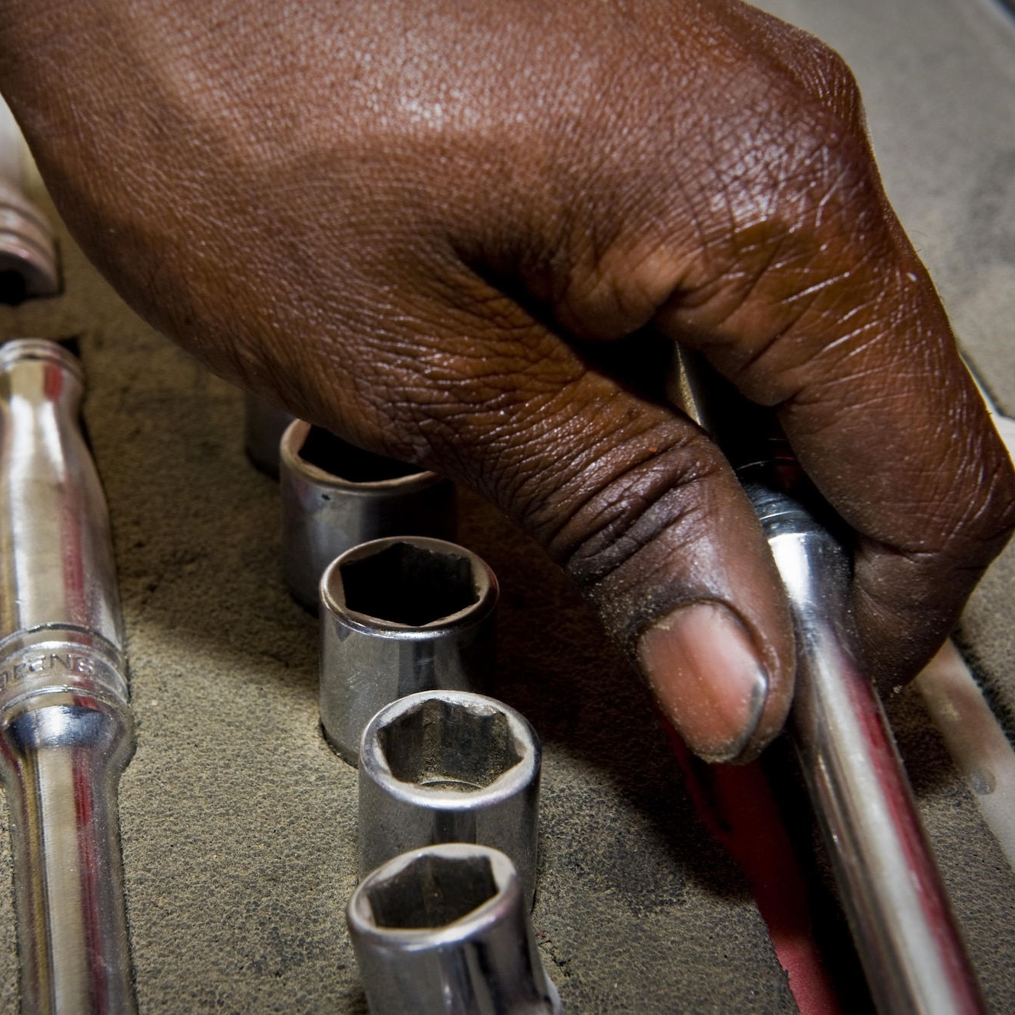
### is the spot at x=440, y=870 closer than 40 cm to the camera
Yes

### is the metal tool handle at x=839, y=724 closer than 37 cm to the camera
Yes

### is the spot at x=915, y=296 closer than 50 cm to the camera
Yes

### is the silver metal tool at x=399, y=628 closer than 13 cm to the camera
No

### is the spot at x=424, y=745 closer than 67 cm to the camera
Yes

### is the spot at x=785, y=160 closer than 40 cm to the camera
Yes

